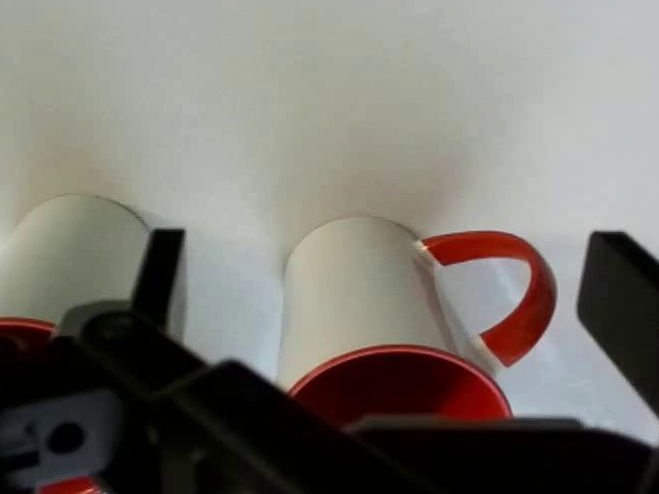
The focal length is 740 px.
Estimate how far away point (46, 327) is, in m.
0.258
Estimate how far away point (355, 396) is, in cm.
32.8
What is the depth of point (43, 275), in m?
0.287
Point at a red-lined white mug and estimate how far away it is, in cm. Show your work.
Location: (356, 305)
Endpoints: (284, 316), (542, 334)
Span in pixels = √((542 - 284)² + (334 - 316)²) = 259 px
Real span ≈ 10.5 cm
Distance = focal length × real span / span in pixels = 740 × 10.5 / 259 = 30.0 cm
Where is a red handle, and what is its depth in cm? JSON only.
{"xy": [512, 335], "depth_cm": 27.7}
